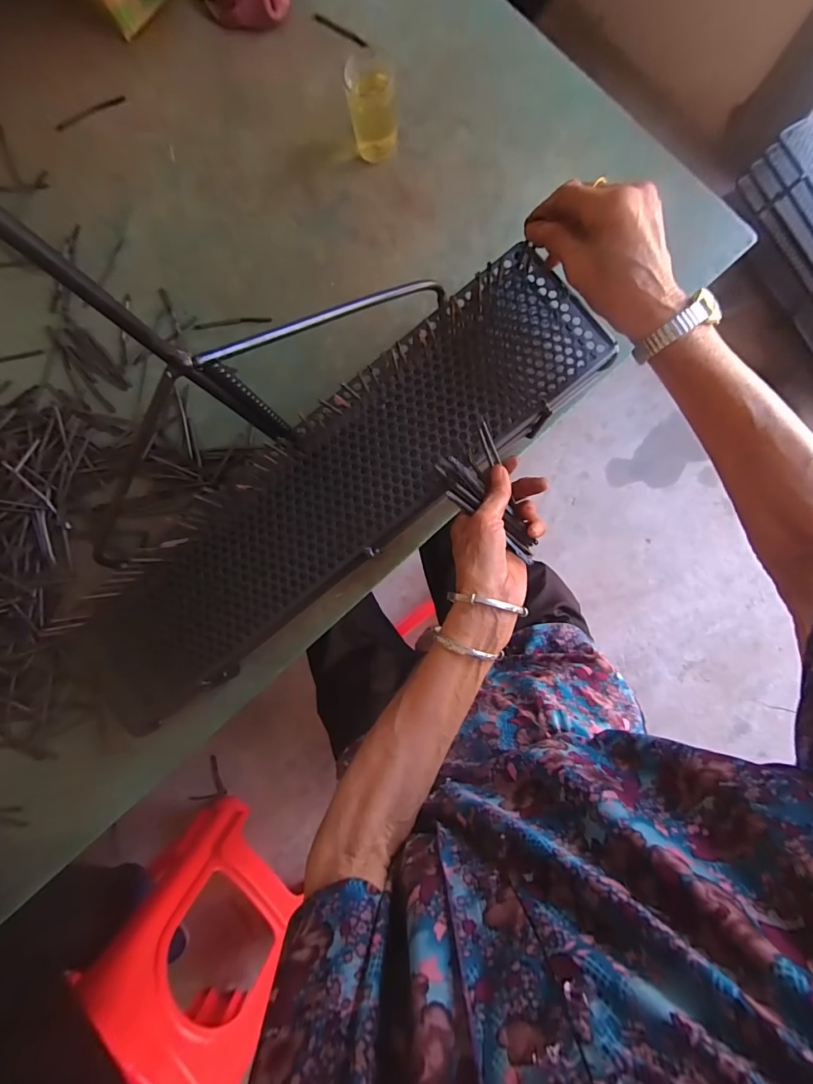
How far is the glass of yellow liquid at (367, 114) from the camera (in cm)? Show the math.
Edges: (363, 50), (382, 161)
True span: about 12.7 cm
Span in the image = sqrt((382 - 363)^2 + (161 - 50)^2) = 113 px
Focal length: about 420 px
Distance = focal length * true span / span in the image = 420 * 12.7 / 113 = 47.2 cm
